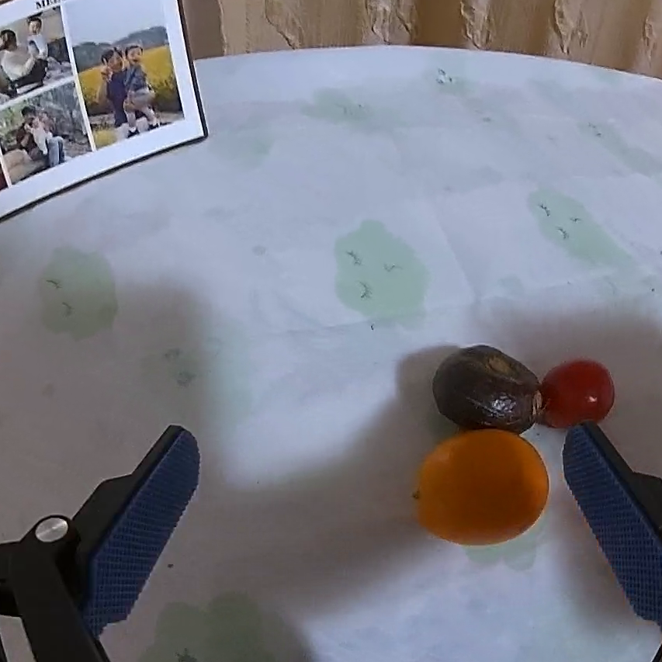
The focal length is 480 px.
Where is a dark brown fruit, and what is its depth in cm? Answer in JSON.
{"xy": [483, 389], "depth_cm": 15.1}
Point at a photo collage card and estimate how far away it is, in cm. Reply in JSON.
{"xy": [73, 81], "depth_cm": 24.0}
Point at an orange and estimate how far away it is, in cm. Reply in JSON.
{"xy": [483, 487], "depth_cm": 12.7}
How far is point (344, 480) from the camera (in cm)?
15.3
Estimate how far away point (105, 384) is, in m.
0.170
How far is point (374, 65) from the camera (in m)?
0.392
